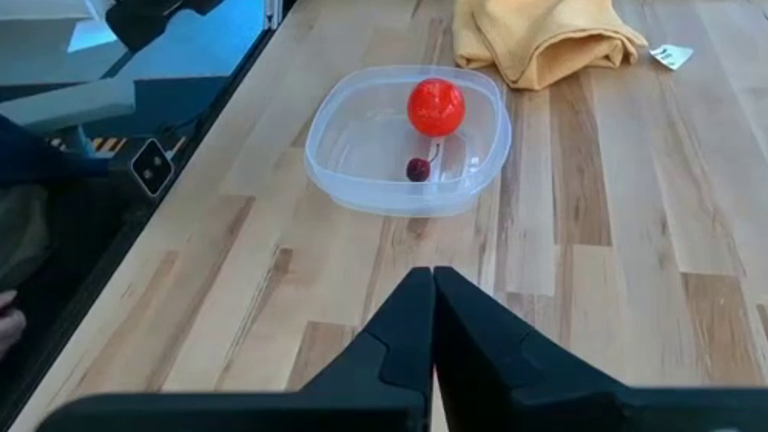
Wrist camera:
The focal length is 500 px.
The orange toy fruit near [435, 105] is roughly 5 cm across.
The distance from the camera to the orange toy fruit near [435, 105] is 46 cm.
